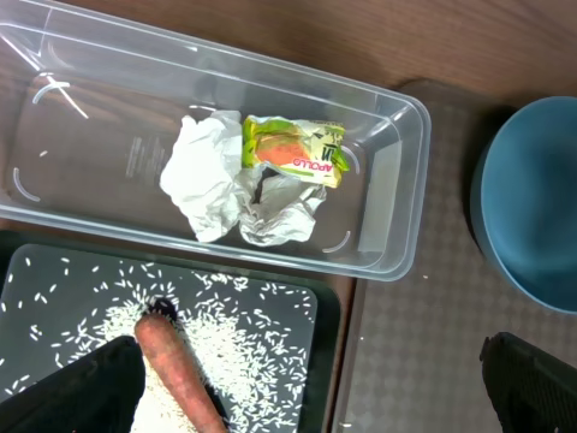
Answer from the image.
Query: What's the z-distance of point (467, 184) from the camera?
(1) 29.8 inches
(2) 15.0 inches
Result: (2) 15.0 inches
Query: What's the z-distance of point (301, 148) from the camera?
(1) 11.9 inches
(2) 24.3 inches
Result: (1) 11.9 inches
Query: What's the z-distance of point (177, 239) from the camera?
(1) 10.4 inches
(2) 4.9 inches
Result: (1) 10.4 inches
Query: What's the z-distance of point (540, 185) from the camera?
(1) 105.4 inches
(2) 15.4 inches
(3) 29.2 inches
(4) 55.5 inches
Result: (2) 15.4 inches
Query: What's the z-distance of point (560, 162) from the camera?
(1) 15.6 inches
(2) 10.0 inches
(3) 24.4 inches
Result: (1) 15.6 inches
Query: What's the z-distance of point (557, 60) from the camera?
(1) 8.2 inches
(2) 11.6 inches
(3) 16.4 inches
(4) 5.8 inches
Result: (3) 16.4 inches
